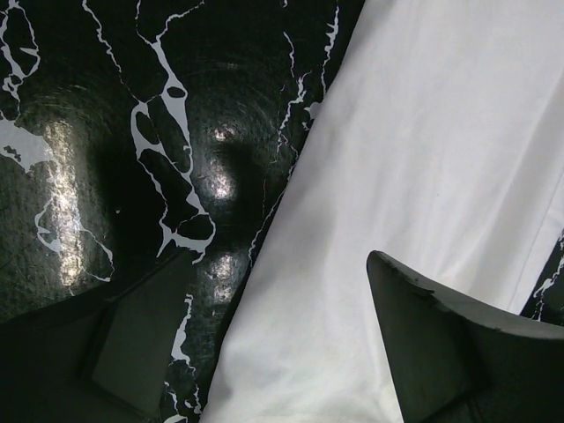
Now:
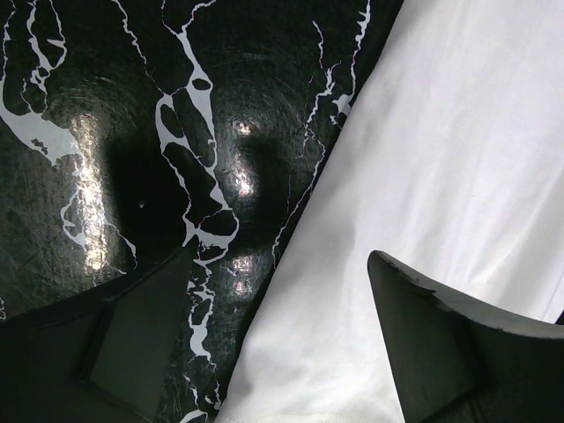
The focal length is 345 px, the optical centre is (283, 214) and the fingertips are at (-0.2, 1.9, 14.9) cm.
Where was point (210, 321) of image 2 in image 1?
[188, 324]
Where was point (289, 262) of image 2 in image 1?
[264, 265]
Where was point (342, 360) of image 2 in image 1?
[320, 360]
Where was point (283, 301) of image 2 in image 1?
[259, 304]
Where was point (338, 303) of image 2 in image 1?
[314, 304]
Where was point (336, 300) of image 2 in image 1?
[311, 301]
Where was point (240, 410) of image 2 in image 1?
[221, 414]
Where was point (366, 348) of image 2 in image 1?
[343, 346]
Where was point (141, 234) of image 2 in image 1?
[118, 240]
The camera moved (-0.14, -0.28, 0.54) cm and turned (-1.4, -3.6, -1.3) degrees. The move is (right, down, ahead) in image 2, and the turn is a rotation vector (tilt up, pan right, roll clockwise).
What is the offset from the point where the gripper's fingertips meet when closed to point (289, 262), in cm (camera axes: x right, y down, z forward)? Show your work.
In image 1: (264, 265)
Lens distortion: small
Without the rotation = (264, 265) rotated by (1.4, 3.6, 1.3) degrees = (285, 256)
Parallax in y = 256 - 262 = -6 px, too small to triangulate
Estimated depth ≈ 16.8 cm
Right of the camera = (x - centre x) * depth / focal length = (289 - 283) * 16.8 / 345 = 0.3 cm
Down from the camera = (y - centre y) * depth / focal length = (262 - 214) * 16.8 / 345 = 2.3 cm
From the fingertips = (right, down, depth) - fingertips = (0.3, 2.3, 16.8) - (-0.2, 1.9, 14.9) = (0.5, 0.4, 1.9) cm
Between the fingers? maybe
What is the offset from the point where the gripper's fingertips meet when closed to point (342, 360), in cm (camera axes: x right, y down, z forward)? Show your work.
In image 1: (320, 360)
Lens distortion: small
Without the rotation = (320, 360) rotated by (1.4, 3.6, 1.3) degrees = (338, 352)
Parallax in y = 352 - 360 = -8 px, too small to triangulate
Estimated depth ≈ 19.6 cm
Right of the camera = (x - centre x) * depth / focal length = (342 - 283) * 19.6 / 345 = 3.4 cm
Down from the camera = (y - centre y) * depth / focal length = (360 - 214) * 19.6 / 345 = 8.3 cm
From the fingertips = (right, down, depth) - fingertips = (3.4, 8.3, 19.6) - (-0.2, 1.9, 14.9) = (3.6, 6.4, 4.7) cm
Between the fingers? no
